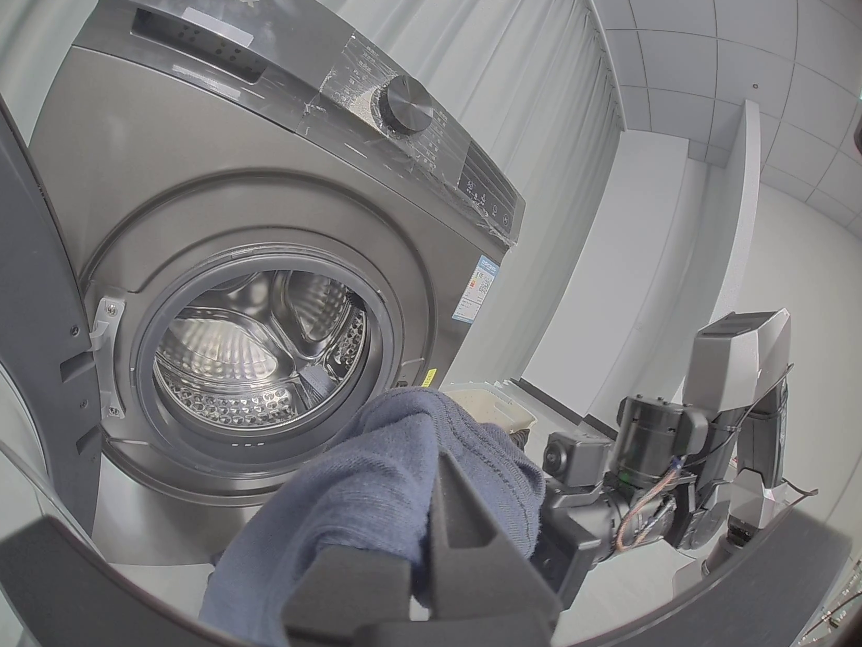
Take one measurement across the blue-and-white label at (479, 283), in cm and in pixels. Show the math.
True size ≈ 11.4 cm
Edge pixels: (462, 321), (491, 260)
Size in the image = √((491 - 462)² + (321 - 260)²) = 68 px
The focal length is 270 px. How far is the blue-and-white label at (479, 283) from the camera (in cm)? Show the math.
Distance = focal length · true size / size in the image = 270 · 11.4 / 68 = 45.3 cm
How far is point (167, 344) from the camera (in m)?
0.402
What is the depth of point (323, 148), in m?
0.216
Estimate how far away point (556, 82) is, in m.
1.175
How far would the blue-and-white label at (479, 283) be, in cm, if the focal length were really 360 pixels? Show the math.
Distance = focal length · true size / size in the image = 360 · 11.4 / 68 = 60.4 cm
